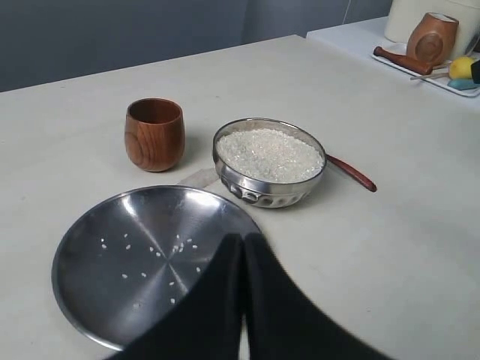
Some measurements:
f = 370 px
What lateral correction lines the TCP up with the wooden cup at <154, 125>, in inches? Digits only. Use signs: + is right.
-3.9

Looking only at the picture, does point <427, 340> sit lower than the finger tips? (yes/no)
yes

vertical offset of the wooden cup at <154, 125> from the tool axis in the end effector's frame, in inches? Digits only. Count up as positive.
-1.5

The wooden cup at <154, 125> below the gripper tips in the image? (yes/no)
no

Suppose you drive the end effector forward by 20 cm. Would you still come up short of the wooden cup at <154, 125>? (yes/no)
yes

